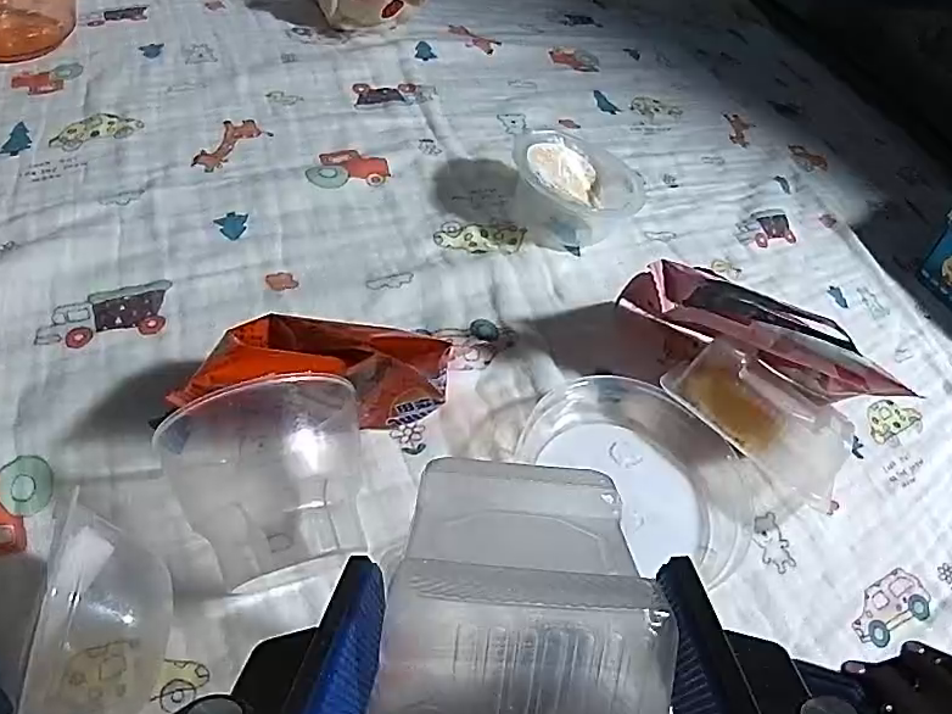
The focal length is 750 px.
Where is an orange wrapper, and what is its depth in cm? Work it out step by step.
Pixel: (396, 369)
Opposite edges: (207, 358), (445, 384)
Apparent span = sqrt((445 - 207)^2 + (384 - 358)^2) = 239 px
Physical span: about 7.3 cm
Distance from the camera = focal length * physical span / apparent span = 750 * 7.3 / 239 = 22.9 cm
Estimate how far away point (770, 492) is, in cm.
30.7
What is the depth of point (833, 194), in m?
0.52
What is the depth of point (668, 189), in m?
0.44
